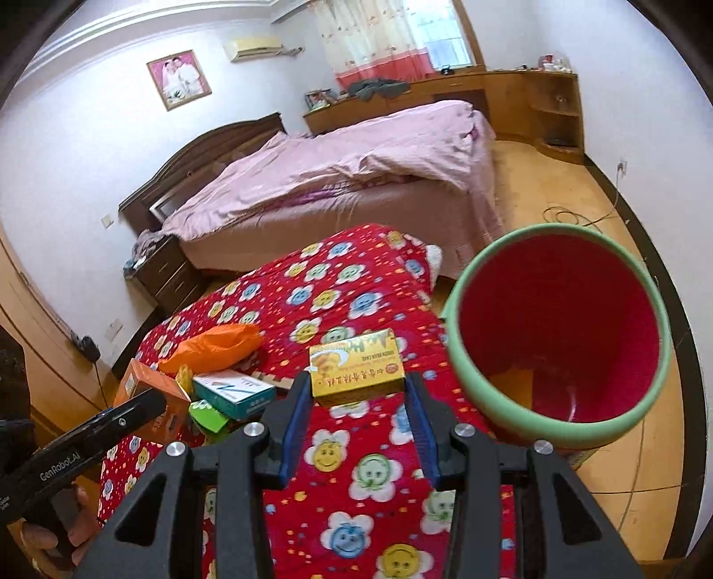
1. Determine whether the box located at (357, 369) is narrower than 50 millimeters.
yes
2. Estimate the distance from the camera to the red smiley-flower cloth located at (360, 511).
approximately 156 millimeters
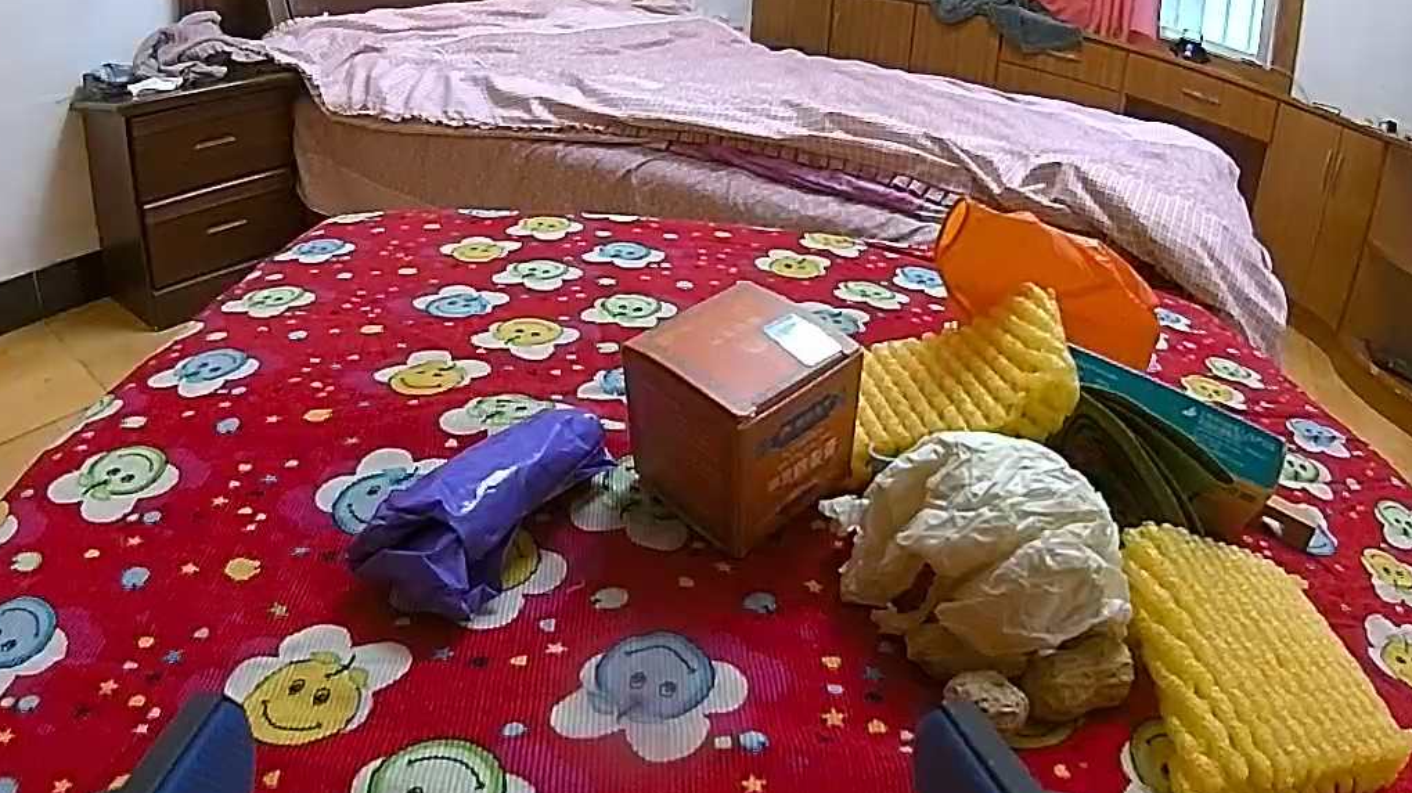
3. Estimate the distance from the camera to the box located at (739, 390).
approximately 192 millimeters
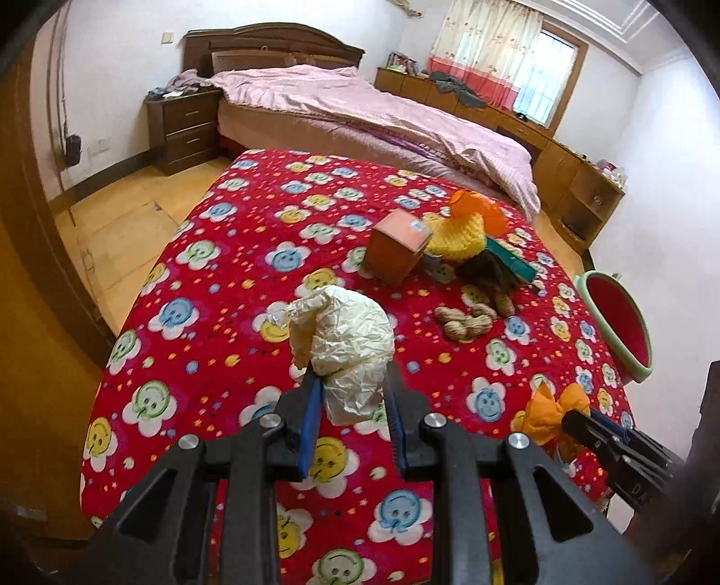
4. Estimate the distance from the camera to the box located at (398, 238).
approximately 226 millimeters
